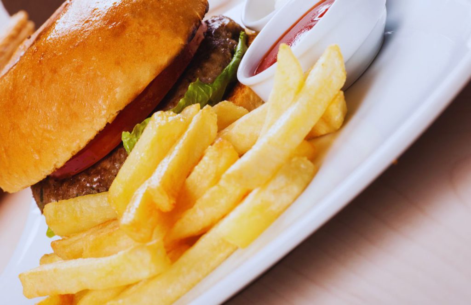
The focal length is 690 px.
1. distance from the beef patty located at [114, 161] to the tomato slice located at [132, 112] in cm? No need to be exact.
roughly 2 cm
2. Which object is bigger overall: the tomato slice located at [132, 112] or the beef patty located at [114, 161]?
Larger one: the beef patty.
